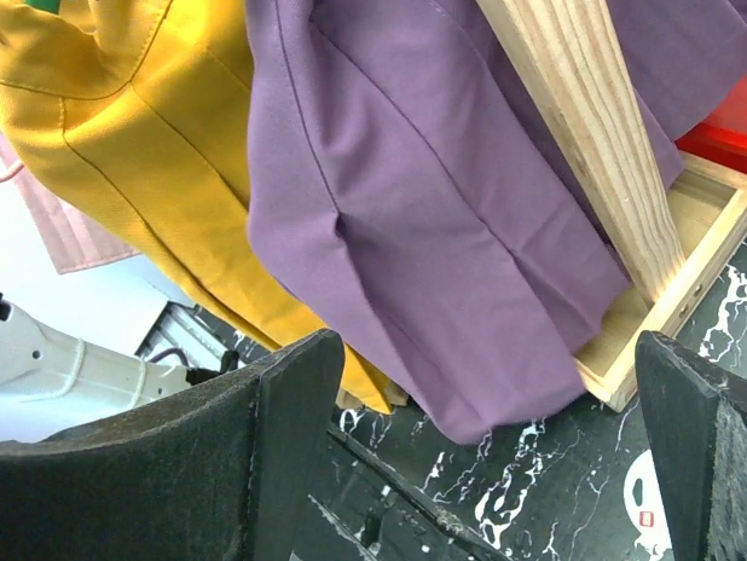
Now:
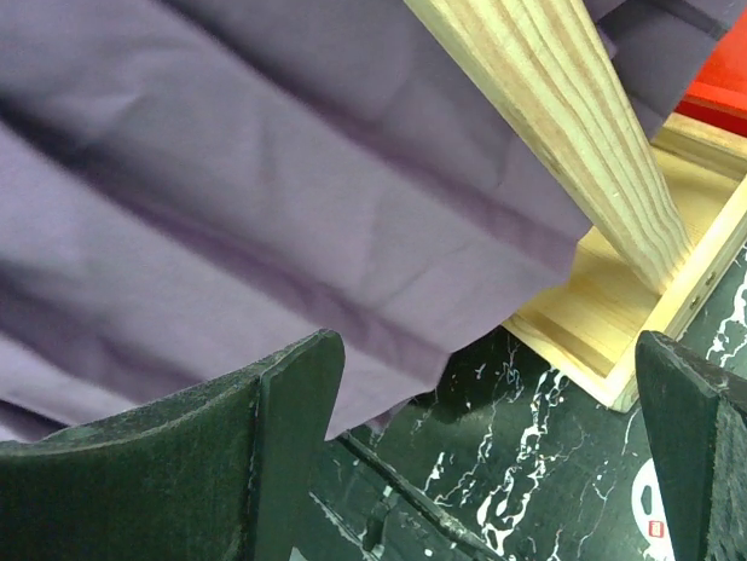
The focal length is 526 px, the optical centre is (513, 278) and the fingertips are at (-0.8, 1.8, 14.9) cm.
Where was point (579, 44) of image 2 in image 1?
[611, 67]
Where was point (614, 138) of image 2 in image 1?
[629, 149]
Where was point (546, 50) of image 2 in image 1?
[587, 69]
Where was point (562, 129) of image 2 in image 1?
[591, 135]
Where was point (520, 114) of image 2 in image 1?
[563, 119]
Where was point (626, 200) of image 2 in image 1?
[634, 206]
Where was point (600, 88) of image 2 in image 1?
[622, 105]
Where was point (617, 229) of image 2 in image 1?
[624, 231]
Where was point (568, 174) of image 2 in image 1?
[592, 175]
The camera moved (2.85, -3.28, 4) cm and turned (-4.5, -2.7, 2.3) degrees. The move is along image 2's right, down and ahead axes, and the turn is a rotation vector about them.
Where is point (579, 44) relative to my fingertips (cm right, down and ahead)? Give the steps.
In image 1: (611, 67)
Lens distortion: small
With the camera's turn undone = (611, 67) rotated by (4.5, 2.7, -2.3) degrees = (631, 10)
Shift in x = 631 − 579 = 52 px
Pixels from centre = 631 − 513 = 118 px
Depth = (focal length × move right − pixels from centre × move ahead) ÷ shift = (526 × 2.85 − 118 × 4) ÷ 52 = (1499.1 − 472) ÷ 52 = 1027.1 ÷ 52 = 19.8 cm
Right of the camera = (x − centre x) × depth ÷ focal length = (579 − 513) × 19.8 ÷ 526 = 2.5 cm
Down from the camera = (y − centre y) × depth ÷ focal length = (44 − 278) × 19.8 ÷ 526 = -8.8 cm
Offset = (right, down, depth) − fingertips = (2.5, -8.8, 19.8) − (-0.8, 1.8, 14.9) = (3.3, -10.6, 4.9) cm
Between the fingers? no
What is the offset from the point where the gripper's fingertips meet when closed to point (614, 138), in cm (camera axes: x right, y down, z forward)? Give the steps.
In image 1: (629, 149)
Lens distortion: small
With the camera's turn undone = (629, 149) rotated by (4.5, 2.7, -2.3) degrees = (652, 97)
Shift in y = 97 − 138 = -41 px
Pixels from centre = 97 − 278 = -181 px
Depth = (focal length × move down − pixels from centre × move ahead) ÷ shift = (526 × (-3.28) − (-181) × 4) ÷ (-41) = (-1725.28 − (-724)) ÷ (-41) = -1001.28 ÷ (-41) = 24.4 cm
Right of the camera = (x − centre x) × depth ÷ focal length = (614 − 513) × 24.4 ÷ 526 = 4.7 cm
Down from the camera = (y − centre y) × depth ÷ focal length = (138 − 278) × 24.4 ÷ 526 = -6.5 cm
Offset = (right, down, depth) − fingertips = (4.7, -6.5, 24.4) − (-0.8, 1.8, 14.9) = (5.5, -8.3, 9.5) cm
Between the fingers? no
